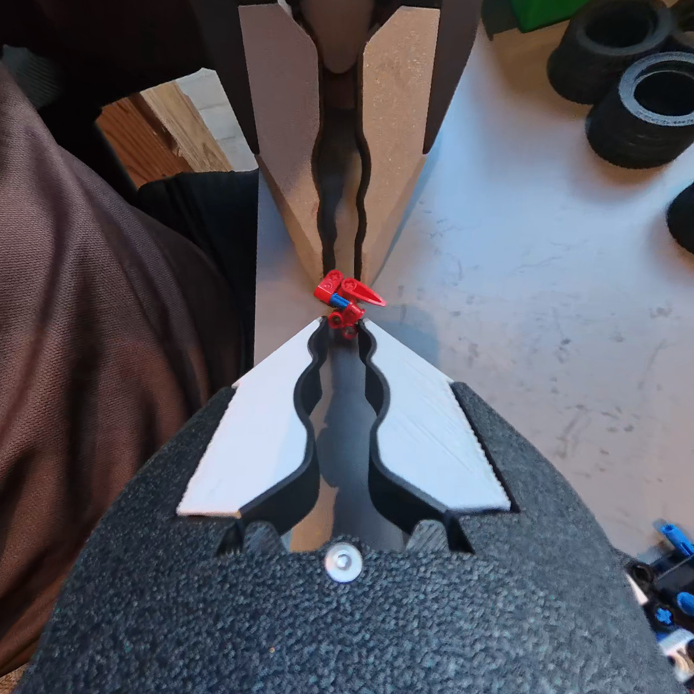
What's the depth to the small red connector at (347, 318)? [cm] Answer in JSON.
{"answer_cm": 14.9}
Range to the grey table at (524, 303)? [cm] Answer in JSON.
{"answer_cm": 15.1}
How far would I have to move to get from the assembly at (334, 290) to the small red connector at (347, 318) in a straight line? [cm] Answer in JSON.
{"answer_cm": 1.4}
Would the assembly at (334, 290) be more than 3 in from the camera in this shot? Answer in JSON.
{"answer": true}
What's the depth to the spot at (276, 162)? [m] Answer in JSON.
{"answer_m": 0.127}
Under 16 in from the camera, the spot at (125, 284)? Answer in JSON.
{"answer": true}
